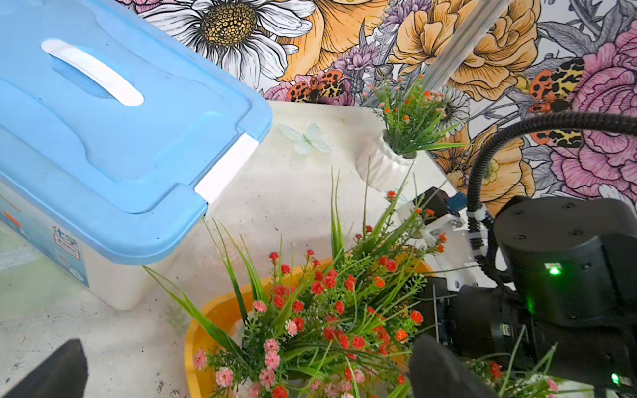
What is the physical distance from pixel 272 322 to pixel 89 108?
0.736 feet

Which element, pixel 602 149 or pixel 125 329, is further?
pixel 602 149

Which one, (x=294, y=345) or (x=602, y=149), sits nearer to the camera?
(x=294, y=345)

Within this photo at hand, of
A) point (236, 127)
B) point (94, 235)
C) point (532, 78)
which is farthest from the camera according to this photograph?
point (532, 78)

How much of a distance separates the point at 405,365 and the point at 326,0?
58.6cm

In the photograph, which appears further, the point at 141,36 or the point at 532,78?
the point at 532,78

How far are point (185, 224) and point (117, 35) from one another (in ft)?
0.80

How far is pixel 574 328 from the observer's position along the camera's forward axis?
0.864 feet

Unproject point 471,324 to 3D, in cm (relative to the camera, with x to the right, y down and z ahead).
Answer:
(11.8, 9.3, 30.6)

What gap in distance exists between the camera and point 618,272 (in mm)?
233

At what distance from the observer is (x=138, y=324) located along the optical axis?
337 millimetres

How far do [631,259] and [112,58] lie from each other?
418 millimetres

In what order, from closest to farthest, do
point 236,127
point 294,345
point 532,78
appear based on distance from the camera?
1. point 294,345
2. point 236,127
3. point 532,78

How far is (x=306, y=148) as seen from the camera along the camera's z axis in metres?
0.66

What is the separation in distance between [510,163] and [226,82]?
0.69m

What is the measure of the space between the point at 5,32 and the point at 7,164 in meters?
0.16

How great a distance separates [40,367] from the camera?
0.07 metres

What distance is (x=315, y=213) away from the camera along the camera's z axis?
0.56m

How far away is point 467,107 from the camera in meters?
0.88

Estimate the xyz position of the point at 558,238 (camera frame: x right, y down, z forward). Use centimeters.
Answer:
(14.2, 2.1, 23.9)

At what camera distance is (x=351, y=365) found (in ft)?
0.76

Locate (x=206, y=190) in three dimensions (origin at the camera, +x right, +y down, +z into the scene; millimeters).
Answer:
(-92, -7, 256)

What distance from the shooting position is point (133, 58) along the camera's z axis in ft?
1.02
